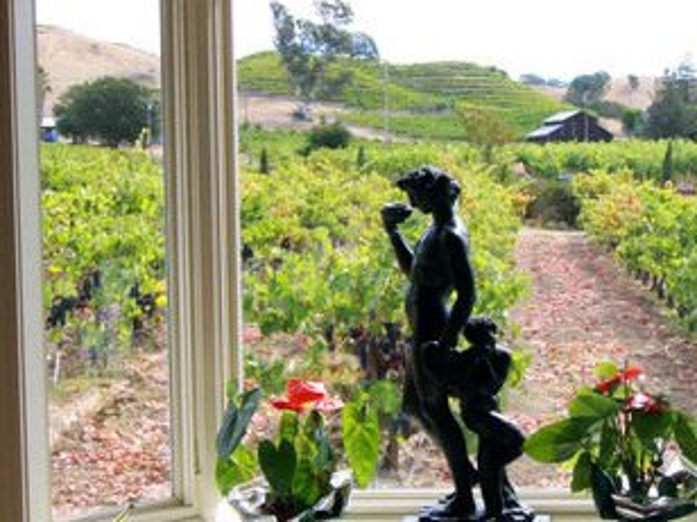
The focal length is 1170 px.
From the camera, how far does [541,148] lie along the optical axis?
3213mm

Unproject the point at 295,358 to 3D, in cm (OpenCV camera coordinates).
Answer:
(-14, 27, 325)

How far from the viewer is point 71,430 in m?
3.11

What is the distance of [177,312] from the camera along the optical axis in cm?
320

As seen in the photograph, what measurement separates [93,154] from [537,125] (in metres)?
1.19

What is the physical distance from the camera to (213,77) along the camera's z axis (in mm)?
3195

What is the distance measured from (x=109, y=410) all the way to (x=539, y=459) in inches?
44.7

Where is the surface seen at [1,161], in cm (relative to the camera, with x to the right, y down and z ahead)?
(-79, -23, 280)

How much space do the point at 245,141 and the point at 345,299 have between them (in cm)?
51

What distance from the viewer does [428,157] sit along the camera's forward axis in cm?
324

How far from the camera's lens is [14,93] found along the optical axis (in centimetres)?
280

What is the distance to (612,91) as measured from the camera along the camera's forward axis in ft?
10.3

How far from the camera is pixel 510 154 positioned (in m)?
3.23

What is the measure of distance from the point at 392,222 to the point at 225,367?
721 millimetres

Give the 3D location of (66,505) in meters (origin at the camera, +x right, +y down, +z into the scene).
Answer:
(-0.71, 0.63, 3.09)

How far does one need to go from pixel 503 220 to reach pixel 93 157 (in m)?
1.10

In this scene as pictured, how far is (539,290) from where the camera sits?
321cm

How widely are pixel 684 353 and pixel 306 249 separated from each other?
1.08 m
